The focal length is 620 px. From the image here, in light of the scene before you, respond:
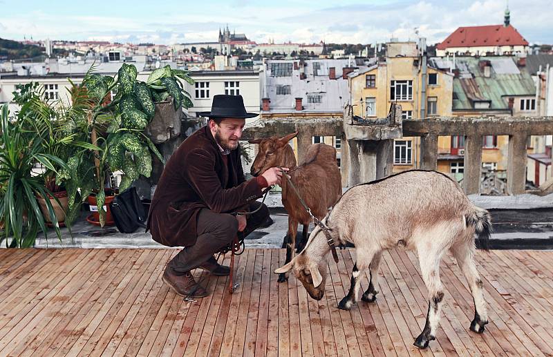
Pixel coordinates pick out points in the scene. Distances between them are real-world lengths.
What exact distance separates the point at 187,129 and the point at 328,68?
47.1 m

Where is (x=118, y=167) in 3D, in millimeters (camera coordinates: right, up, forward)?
(-1523, 107, 5973)

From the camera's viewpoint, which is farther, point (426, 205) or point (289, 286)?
point (289, 286)

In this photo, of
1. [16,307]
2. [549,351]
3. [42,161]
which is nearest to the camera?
[549,351]

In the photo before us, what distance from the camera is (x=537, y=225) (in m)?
6.31

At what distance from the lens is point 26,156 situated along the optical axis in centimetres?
586

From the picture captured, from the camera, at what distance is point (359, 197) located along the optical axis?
4211 millimetres

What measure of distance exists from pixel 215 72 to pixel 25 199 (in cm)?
4378

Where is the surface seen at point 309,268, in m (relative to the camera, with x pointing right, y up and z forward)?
(0.23, -0.62, 4.29)

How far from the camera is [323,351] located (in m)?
3.84

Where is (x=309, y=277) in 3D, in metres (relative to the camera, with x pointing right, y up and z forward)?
(0.23, -0.69, 4.32)

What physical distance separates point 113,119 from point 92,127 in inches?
10.0

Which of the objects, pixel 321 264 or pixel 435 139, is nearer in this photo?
pixel 321 264

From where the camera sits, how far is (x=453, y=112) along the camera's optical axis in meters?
47.3

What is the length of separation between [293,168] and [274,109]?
1653 inches

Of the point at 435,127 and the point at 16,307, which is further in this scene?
the point at 435,127

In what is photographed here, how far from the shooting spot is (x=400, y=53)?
151 feet

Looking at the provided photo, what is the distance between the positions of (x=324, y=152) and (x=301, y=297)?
4.88ft

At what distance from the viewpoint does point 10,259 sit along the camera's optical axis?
559 cm

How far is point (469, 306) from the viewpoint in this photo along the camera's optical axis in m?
4.49

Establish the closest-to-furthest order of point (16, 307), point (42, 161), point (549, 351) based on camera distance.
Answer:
1. point (549, 351)
2. point (16, 307)
3. point (42, 161)

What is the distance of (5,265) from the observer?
17.8ft

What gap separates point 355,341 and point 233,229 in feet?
4.01
